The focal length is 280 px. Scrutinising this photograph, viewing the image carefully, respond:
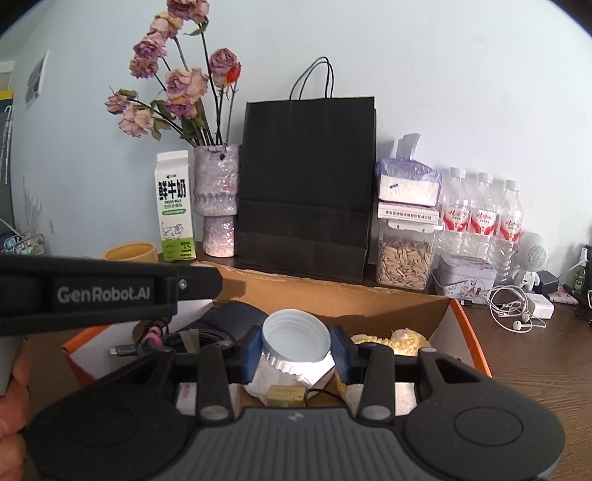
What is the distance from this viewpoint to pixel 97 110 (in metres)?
0.723

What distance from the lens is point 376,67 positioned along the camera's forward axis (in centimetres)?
44.9

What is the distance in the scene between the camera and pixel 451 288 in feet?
1.367

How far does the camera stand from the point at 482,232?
1.466ft

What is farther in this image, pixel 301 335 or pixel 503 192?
pixel 503 192

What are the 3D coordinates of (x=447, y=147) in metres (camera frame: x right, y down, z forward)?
(0.306, -0.244, 0.461)

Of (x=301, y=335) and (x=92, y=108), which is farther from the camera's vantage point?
(x=92, y=108)

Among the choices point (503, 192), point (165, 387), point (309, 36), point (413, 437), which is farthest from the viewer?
point (309, 36)

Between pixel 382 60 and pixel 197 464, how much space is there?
64.9 cm

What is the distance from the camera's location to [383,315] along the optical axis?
1.025 feet

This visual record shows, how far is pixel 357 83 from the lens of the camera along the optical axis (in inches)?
18.68

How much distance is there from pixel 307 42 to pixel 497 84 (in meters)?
0.431

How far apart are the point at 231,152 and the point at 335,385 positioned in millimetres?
467

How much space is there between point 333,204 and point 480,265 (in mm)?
290

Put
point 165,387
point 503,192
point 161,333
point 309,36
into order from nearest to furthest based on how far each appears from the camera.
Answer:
point 165,387
point 161,333
point 503,192
point 309,36

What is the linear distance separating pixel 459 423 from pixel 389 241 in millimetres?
430

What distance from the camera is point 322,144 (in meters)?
0.446

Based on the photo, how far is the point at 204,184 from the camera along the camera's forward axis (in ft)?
1.726

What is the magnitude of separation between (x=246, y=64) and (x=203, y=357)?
2.256ft

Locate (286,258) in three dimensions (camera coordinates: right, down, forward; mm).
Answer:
(-21, -17, 534)

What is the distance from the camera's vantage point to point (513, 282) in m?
0.463

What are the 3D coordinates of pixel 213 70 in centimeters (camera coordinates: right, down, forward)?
(-14.7, -34.3, 37.6)

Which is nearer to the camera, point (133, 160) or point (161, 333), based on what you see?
point (161, 333)
